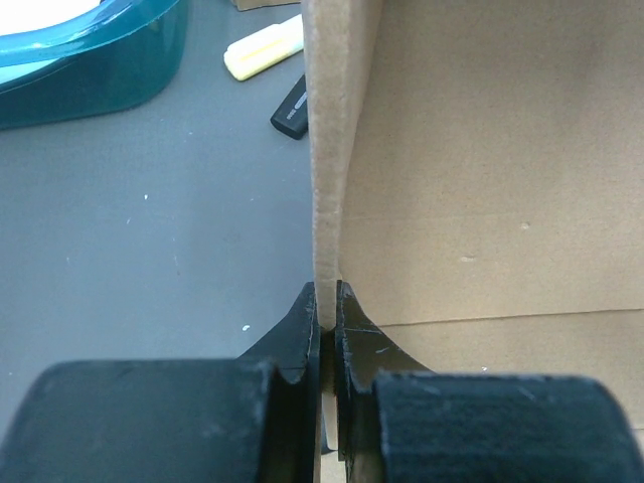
- pixel x=529, y=177/pixel x=135, y=254 farther from lens: Pixel x=135, y=254.
- direct distance pixel x=411, y=240–pixel x=51, y=305: 0.205 m.
- pixel x=411, y=240 depth value: 0.165 m.
- pixel x=108, y=141 or pixel x=51, y=305 nearer camera: Pixel x=51, y=305.
- pixel x=242, y=43 observed depth: 0.263 m.
- real distance pixel x=609, y=107 to pixel x=135, y=254: 0.238 m.
